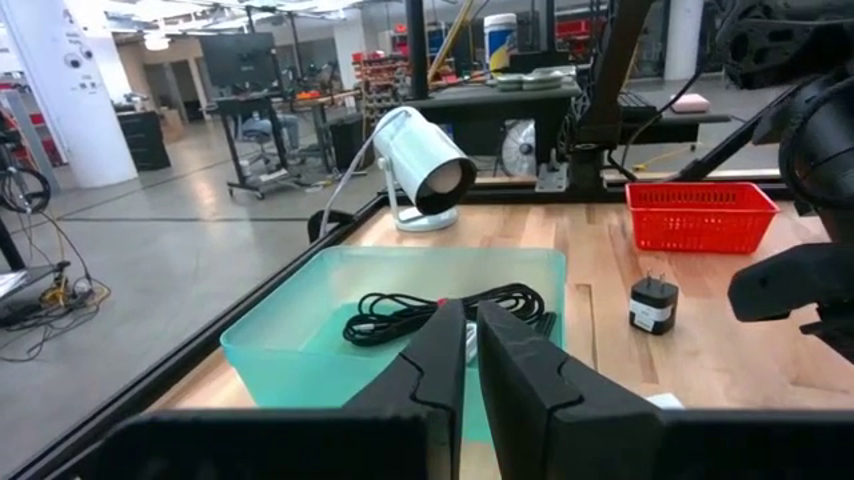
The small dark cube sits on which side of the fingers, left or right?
Right.
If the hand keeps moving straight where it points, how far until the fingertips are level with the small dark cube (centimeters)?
About 26.6 centimetres.
